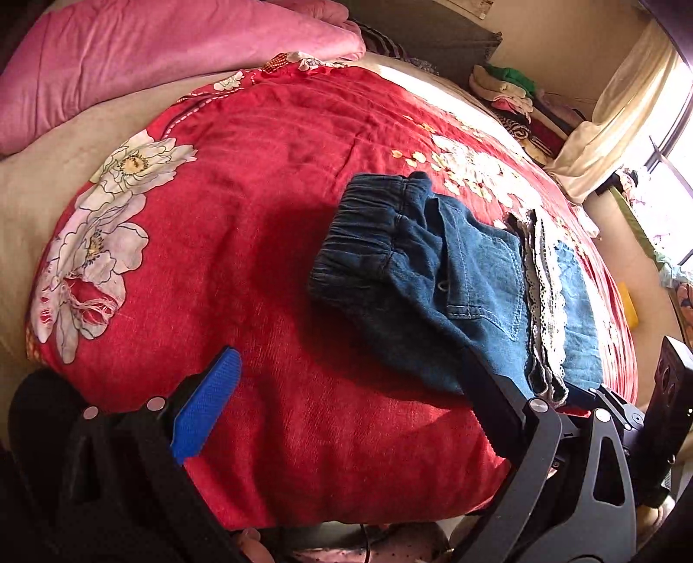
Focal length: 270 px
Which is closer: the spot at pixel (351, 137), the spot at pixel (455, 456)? the spot at pixel (455, 456)
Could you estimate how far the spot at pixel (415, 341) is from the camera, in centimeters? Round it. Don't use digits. thirteen centimetres
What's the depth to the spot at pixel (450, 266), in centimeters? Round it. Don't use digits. fifteen centimetres
